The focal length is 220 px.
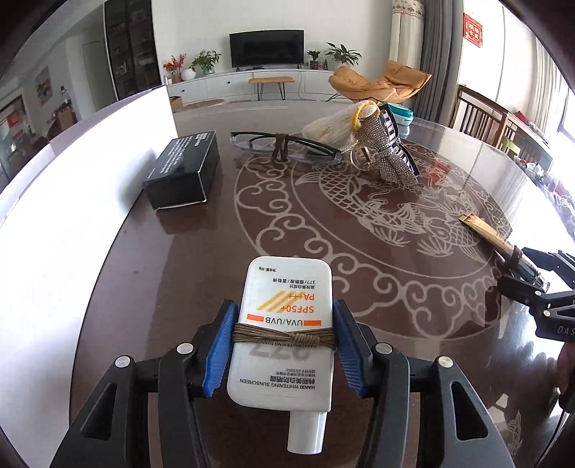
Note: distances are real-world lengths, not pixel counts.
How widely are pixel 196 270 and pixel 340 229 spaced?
0.116 meters

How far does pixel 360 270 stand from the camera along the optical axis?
0.148 metres

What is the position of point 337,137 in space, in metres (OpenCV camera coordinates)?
(0.060, -0.120, 0.209)

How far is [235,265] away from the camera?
0.153 meters

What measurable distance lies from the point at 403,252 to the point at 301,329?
0.109m

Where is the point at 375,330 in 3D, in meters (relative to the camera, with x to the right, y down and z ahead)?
(0.057, 0.049, 0.121)

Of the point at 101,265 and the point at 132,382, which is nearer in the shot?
the point at 132,382

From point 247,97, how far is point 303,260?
2.852 metres

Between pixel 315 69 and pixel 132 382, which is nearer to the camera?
pixel 132 382

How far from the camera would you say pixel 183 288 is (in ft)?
0.463

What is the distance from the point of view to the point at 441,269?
0.146m

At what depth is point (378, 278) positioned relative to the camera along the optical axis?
144 mm

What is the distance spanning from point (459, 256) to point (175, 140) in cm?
33.2

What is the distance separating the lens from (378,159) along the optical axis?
200 millimetres

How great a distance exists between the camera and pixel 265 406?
0.081 metres

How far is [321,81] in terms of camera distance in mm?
2042

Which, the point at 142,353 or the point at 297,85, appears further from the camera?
the point at 297,85

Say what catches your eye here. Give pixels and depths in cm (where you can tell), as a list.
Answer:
- white container (72, 223)
- counter (360, 287): 14.0 cm
